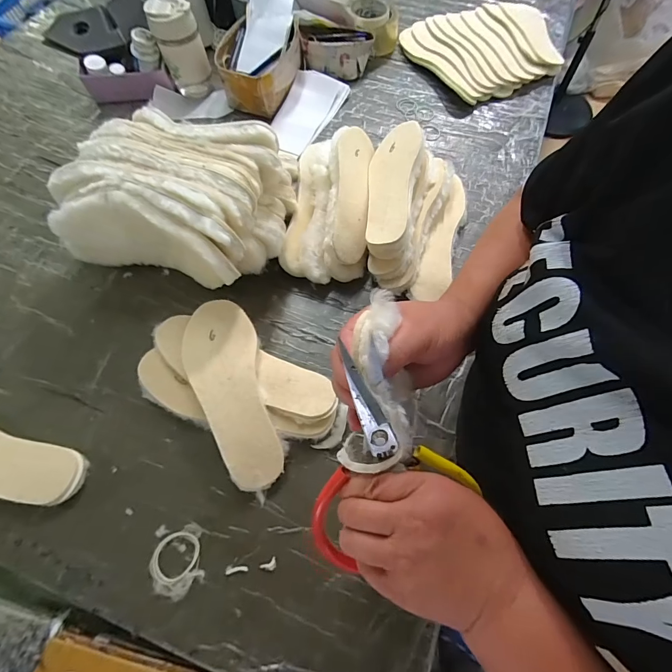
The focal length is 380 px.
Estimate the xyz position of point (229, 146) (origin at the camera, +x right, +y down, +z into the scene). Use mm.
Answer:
(-144, -262, 517)

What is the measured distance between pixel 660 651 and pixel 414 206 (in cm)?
55.7

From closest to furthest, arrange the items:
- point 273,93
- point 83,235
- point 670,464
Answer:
point 670,464, point 83,235, point 273,93

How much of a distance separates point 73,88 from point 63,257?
1.438 feet

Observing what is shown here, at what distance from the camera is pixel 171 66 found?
744 millimetres

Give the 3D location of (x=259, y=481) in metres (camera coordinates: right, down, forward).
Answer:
(-0.092, 0.177, 0.488)

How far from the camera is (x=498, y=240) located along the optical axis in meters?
0.351

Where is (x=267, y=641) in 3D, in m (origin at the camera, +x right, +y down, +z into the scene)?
(-0.071, 0.328, 0.441)

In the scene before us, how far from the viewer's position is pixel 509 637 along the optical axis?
223mm

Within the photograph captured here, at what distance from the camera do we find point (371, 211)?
1.906 ft

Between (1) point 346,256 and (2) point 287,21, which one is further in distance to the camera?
(2) point 287,21

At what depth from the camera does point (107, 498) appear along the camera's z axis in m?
0.509

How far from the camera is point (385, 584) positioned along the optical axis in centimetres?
24.6

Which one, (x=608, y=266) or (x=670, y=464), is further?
(x=608, y=266)

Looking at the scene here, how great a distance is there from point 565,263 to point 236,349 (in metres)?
0.410

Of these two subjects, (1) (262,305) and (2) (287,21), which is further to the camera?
(2) (287,21)

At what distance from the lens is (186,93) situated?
79.8cm

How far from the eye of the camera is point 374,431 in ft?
0.851

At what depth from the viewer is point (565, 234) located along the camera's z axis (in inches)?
9.59

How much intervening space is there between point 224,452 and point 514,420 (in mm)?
349

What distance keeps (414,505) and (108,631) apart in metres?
0.442

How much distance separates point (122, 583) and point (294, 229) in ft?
1.644

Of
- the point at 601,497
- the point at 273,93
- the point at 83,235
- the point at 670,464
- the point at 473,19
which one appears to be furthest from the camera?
the point at 473,19
